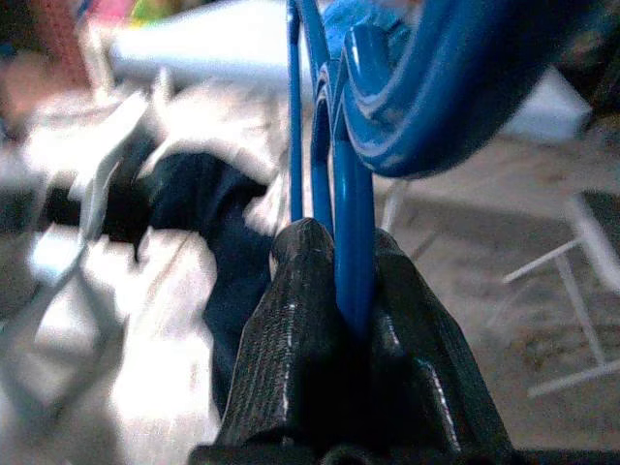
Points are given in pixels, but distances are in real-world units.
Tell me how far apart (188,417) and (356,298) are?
0.95m

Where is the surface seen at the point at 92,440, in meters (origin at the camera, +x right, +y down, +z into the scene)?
(-0.464, 0.468, 0.843)

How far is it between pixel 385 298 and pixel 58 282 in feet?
3.17

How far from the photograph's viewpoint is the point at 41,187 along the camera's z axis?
0.29 metres

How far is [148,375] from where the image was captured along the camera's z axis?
937 mm

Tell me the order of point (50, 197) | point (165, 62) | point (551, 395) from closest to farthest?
point (50, 197) < point (165, 62) < point (551, 395)

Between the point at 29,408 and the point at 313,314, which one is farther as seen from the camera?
the point at 29,408

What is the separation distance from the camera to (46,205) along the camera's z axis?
0.29 m

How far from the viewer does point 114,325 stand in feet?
3.33

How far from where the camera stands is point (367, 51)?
67mm

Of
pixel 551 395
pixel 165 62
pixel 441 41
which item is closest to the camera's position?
pixel 441 41

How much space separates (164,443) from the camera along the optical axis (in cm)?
83.8

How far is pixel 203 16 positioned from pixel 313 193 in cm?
91.4

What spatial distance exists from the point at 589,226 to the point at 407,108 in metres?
1.02

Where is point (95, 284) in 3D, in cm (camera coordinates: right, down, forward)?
(-51.5, 14.8, 95.0)

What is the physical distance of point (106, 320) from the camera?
99.4 centimetres

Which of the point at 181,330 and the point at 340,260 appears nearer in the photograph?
the point at 340,260

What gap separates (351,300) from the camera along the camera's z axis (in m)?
0.06

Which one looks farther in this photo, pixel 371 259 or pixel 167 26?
pixel 167 26

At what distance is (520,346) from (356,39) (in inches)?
45.37

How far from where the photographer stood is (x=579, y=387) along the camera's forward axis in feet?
3.09

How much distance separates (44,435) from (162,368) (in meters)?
0.26

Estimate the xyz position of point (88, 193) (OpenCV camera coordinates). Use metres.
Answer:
(-0.153, -0.021, 0.275)
